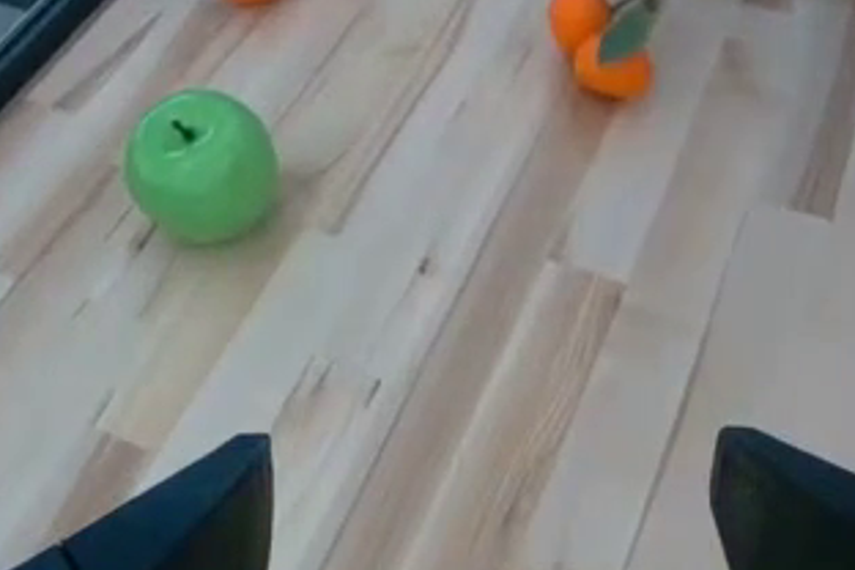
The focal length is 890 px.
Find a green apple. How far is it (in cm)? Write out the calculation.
Location: (198, 163)
Endpoints: (168, 100), (236, 237)
Span in the image = sqrt((236 - 168)**2 + (237 - 100)**2) = 153 px
Real span ~ 7.9 cm
Distance from the camera = focal length * real span / span in the image = 890 * 7.9 / 153 = 46.0 cm
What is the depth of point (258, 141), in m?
0.46
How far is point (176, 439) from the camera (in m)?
0.43
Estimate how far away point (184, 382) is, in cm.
44.8
